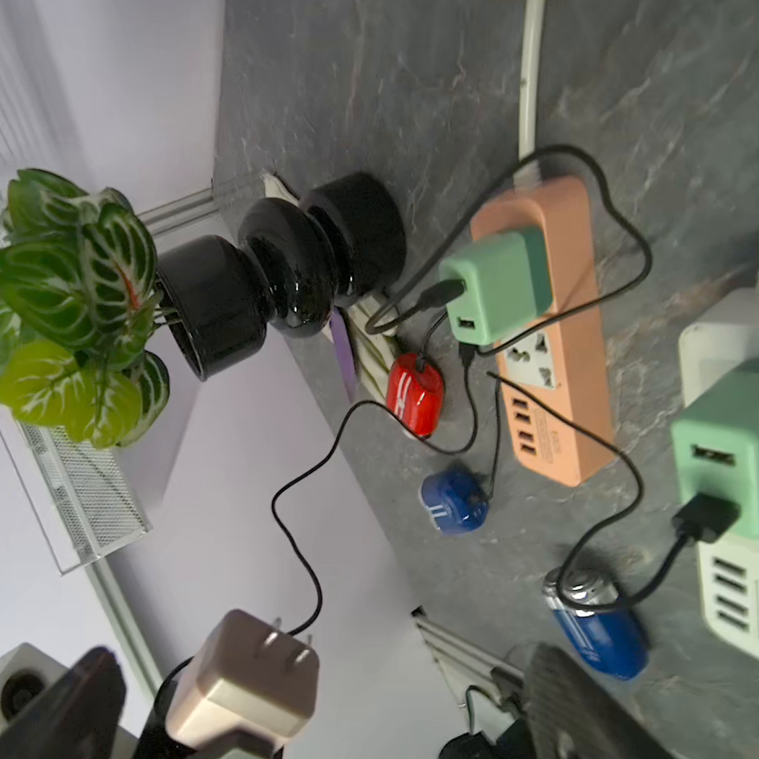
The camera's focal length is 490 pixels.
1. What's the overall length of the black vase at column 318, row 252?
0.18 m.
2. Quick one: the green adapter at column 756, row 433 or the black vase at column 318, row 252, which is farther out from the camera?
The black vase.
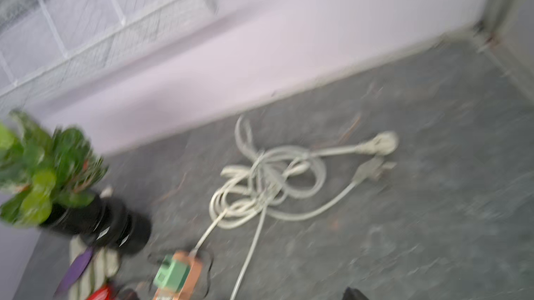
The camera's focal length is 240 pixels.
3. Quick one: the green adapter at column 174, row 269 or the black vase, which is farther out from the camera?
The black vase.
